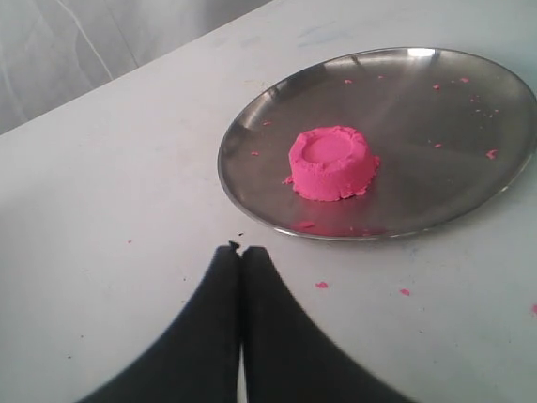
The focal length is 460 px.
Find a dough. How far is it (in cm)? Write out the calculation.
Position in the image: (331, 162)
Opposite edges: (289, 159), (376, 168)
Size in the image = √((376 − 289)² + (168 − 159)²) = 87 px
Physical size ≈ 6.7 cm
Depth = focal length × physical size / size in the image = 460 × 6.7 / 87 = 35.4 cm
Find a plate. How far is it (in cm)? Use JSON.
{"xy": [424, 193], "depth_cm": 33.1}
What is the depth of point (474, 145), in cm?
35.4
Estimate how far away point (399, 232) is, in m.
0.30
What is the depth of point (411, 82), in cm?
44.8
